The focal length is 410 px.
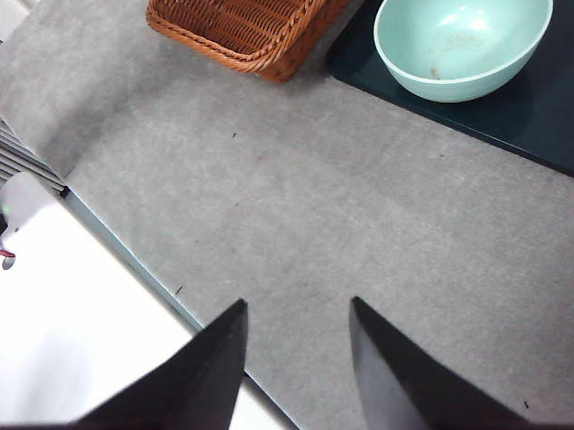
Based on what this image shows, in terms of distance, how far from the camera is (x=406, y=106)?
1.138 feet

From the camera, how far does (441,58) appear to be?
1.144 ft

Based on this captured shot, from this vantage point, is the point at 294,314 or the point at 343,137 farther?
the point at 343,137

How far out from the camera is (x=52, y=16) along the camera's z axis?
630mm

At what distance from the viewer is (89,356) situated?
1.241 ft

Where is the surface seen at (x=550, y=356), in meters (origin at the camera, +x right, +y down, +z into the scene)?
(0.162, 0.087, 0.251)

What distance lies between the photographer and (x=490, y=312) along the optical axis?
272mm

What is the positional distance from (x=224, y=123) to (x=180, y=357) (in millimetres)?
358

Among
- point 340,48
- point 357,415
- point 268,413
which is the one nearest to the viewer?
point 357,415

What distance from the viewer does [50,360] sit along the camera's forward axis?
1.286ft

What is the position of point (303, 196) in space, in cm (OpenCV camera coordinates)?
(1.4, -1.6, 35.6)

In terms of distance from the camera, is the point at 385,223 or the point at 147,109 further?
the point at 147,109

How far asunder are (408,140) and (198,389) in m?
0.300

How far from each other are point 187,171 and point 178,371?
0.351 m

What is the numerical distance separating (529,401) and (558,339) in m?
0.042

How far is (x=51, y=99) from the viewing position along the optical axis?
0.550m

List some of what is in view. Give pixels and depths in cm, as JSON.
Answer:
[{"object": "bare grey desk", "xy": [362, 223], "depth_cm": 32.7}, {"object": "bowl", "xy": [462, 41], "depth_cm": 34.6}]

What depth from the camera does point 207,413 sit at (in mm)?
85
